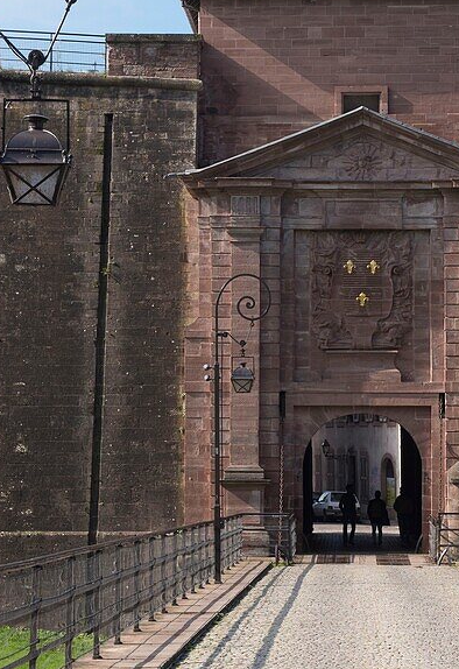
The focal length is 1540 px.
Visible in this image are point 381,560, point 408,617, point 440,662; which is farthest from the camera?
point 381,560

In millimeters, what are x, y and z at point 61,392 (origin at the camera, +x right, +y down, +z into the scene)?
(-3776, 1289, 34741)

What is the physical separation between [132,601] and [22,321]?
1875 centimetres

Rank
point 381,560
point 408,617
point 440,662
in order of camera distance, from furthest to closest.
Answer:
point 381,560, point 408,617, point 440,662

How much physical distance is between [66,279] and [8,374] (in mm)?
2537

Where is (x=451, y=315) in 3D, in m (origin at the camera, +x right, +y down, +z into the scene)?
(4.89, -0.42, 33.75)

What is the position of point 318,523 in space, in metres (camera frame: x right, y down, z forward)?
(3.62, 7.68, 62.71)

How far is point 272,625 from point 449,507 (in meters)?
15.1

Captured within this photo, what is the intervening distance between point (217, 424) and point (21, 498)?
29.2ft

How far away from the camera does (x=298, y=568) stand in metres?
29.7

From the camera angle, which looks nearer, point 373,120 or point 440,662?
point 440,662

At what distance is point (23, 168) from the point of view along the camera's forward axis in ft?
34.5

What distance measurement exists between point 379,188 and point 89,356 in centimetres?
754

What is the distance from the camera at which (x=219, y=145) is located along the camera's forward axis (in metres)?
36.4

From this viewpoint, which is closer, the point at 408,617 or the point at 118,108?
the point at 408,617

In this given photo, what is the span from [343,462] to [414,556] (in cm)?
4564

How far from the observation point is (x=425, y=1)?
36.7 meters

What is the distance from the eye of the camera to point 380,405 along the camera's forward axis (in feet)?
111

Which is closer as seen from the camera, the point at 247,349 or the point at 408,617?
the point at 408,617

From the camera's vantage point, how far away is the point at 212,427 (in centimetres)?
3388

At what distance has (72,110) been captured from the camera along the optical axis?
35732mm

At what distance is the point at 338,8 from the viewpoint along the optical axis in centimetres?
3681

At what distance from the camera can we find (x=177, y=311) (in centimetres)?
3503
